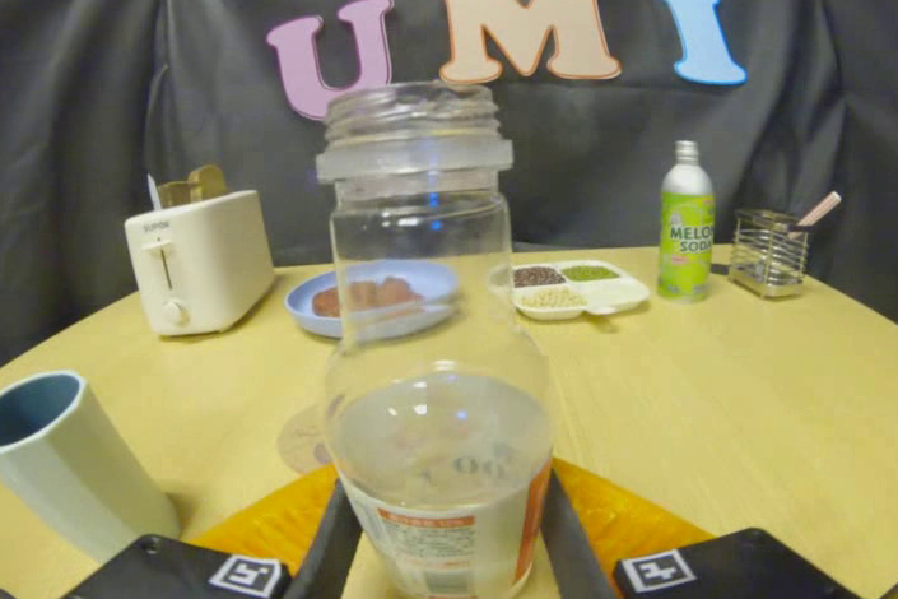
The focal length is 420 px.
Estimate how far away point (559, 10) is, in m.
0.59
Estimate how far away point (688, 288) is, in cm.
41.0
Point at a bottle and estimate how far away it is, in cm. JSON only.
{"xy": [438, 368], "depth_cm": 8.8}
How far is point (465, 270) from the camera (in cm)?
8.3
